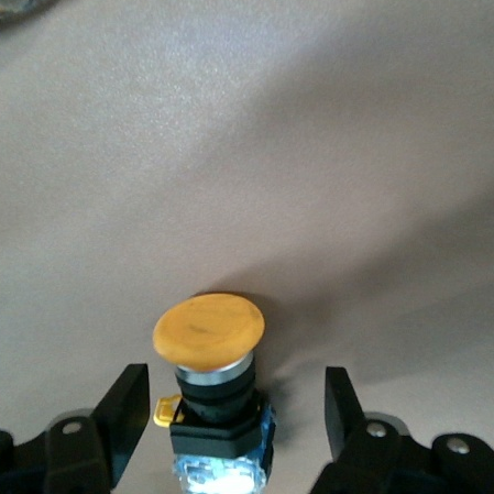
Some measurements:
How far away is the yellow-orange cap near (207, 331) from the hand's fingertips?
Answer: about 3.3 centimetres
